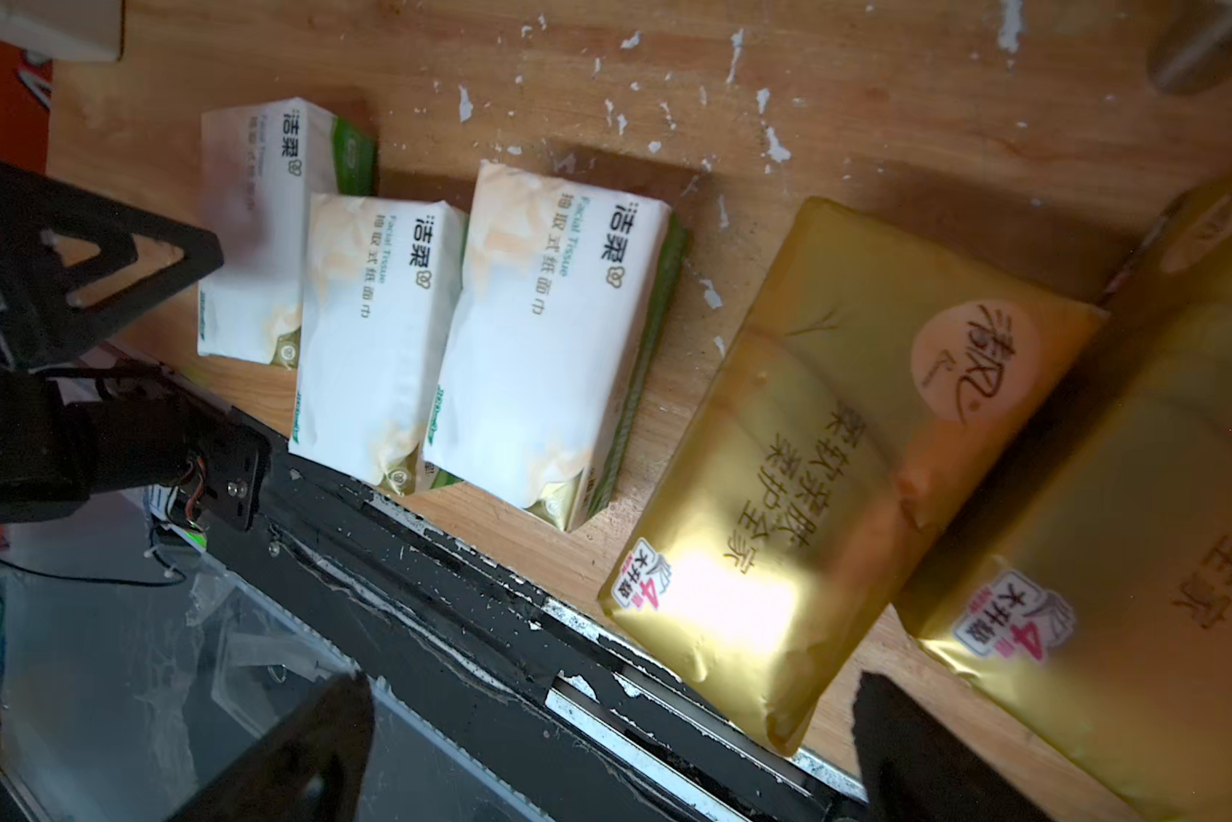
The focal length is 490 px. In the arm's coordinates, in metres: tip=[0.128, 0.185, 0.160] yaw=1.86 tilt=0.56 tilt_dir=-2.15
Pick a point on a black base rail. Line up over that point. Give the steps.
Black base rail: pixel (540, 606)
Spot straight below the gripper: (703, 580)
Gap right in the image ≈ -0.115 m
Gap up in the image ≈ -0.056 m
Image right, in the arm's axes = (cos(yaw), sin(yaw)) = (cos(1.86), sin(1.86)) = (-0.285, 0.958)
Image up, in the arm's axes = (-sin(yaw), cos(yaw)) = (-0.958, -0.285)
Move = gap right × image right + gap up × image up = -0.115 × (-0.285, 0.958) + (-0.056) × (-0.958, -0.285) = (0.086, -0.094) m
Goal = tip + move = (0.128, 0.185) + (0.086, -0.094) = (0.214, 0.091) m
Length of the move = √(0.086² + (-0.094)²) = 0.127 m
Already lined up (within 0.02 m)? 0.127 ≥ 0.02, so no
